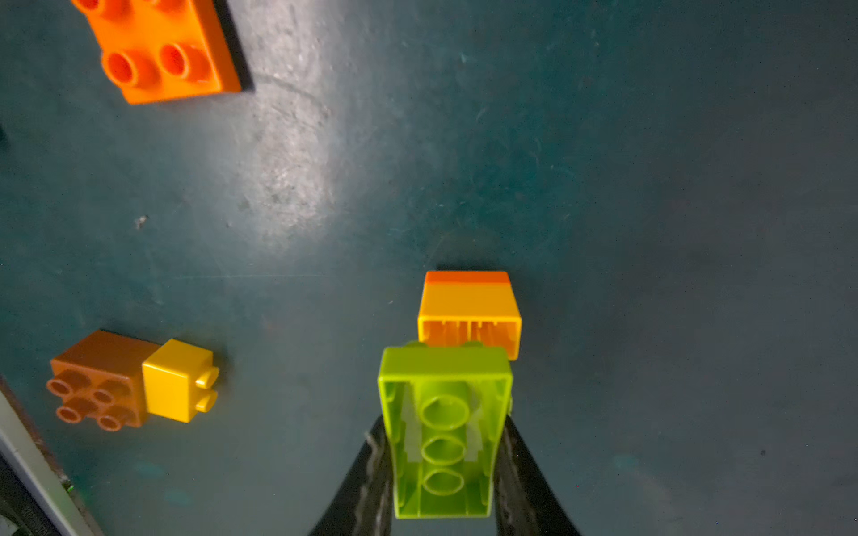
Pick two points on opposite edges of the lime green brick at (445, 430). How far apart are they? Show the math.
Physical size ≈ 3.1 cm
Edges: (386, 430), (502, 430)
Apparent size = 502 - 386 = 116 px
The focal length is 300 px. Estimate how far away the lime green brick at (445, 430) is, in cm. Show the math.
Distance from the camera = focal length · physical size / apparent size = 300 · 3.1 / 116 = 8.0 cm
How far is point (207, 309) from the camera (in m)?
0.139
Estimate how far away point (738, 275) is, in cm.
12.5
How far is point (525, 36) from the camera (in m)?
0.094
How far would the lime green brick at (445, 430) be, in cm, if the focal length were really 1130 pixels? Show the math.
Distance from the camera = focal length · physical size / apparent size = 1130 · 3.1 / 116 = 30.2 cm
